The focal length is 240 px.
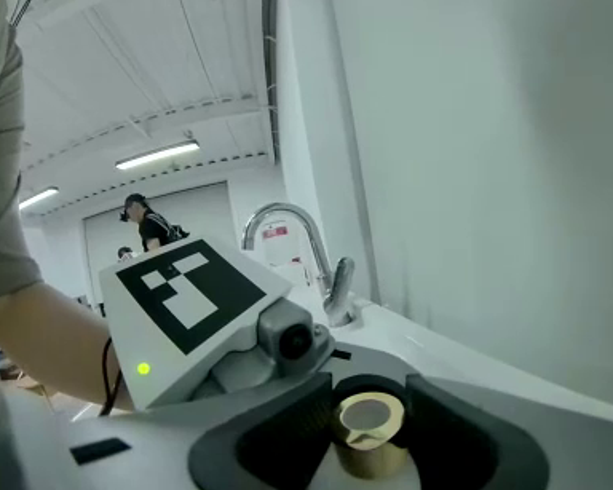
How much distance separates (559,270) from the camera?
0.561ft

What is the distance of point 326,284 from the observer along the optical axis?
1.541 feet

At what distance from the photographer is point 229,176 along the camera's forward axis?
5.008 metres

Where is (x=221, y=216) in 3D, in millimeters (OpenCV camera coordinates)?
(-1789, -601, 5127)

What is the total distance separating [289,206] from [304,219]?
0.124ft

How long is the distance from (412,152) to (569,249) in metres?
0.342

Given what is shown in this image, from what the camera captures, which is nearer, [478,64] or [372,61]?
[478,64]

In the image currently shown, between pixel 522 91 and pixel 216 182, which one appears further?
pixel 216 182

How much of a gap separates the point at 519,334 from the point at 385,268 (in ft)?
1.433

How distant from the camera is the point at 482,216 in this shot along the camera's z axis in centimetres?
28.2

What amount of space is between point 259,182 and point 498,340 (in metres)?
5.083

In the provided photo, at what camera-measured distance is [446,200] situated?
1.179 ft

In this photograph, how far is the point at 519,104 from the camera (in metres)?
0.189

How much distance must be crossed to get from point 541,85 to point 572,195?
0.412 feet

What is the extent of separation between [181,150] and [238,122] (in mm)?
915

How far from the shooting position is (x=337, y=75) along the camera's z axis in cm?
74.7

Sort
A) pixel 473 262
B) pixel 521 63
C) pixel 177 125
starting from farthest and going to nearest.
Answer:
pixel 177 125
pixel 473 262
pixel 521 63

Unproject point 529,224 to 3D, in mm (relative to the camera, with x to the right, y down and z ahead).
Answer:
(256, -30, 207)

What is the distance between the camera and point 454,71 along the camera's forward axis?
10.96 inches

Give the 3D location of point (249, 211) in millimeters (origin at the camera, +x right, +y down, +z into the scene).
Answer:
(-1149, -674, 4980)

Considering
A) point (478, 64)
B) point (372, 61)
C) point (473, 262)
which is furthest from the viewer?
point (372, 61)

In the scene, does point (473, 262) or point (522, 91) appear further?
point (473, 262)

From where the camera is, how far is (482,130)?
0.253 m
